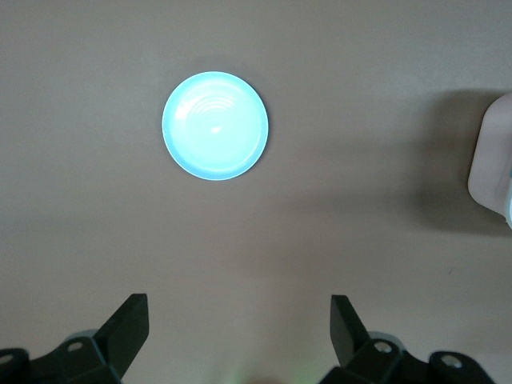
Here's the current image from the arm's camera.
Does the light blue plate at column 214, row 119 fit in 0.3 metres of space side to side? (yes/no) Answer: Yes.
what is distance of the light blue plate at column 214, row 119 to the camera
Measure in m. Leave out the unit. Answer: 0.55
